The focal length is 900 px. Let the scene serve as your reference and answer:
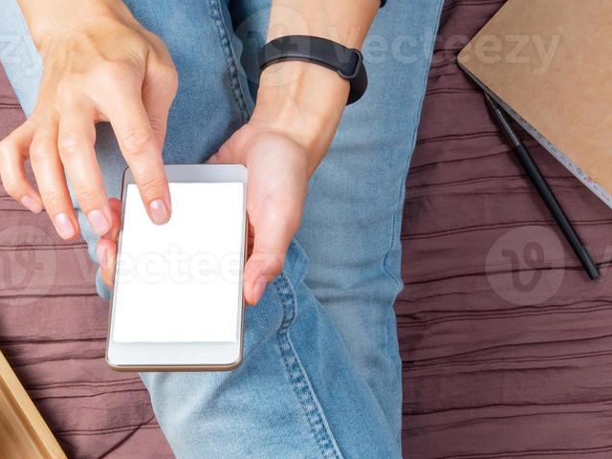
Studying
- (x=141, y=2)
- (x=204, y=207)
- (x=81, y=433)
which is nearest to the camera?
(x=204, y=207)

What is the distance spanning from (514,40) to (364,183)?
0.25 metres

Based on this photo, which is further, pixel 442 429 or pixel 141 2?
pixel 442 429

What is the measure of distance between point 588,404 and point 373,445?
29 centimetres

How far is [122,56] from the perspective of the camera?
61cm

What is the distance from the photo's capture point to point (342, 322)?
30.6 inches

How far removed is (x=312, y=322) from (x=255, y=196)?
0.12 m

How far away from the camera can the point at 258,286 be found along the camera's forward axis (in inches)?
23.4

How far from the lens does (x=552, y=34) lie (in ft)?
3.03

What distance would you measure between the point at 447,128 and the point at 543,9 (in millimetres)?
151

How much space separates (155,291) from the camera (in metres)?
0.57

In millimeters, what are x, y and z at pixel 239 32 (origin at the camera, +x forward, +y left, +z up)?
(823, 61, 177)

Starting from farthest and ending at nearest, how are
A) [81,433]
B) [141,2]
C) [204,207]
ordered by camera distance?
[81,433], [141,2], [204,207]

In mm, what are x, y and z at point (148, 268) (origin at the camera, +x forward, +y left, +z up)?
(569, 101, -25)

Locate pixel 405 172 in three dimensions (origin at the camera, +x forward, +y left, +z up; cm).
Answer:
(84, -9, 5)

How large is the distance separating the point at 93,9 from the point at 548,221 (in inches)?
20.0

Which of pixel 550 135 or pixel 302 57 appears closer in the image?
pixel 302 57

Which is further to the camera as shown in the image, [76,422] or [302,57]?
[76,422]

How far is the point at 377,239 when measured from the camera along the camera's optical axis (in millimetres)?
814

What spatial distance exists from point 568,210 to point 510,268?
9 cm

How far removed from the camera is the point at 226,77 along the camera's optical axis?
73 cm

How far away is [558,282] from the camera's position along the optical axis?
0.91 m

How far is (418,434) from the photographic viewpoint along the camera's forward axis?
34.5 inches
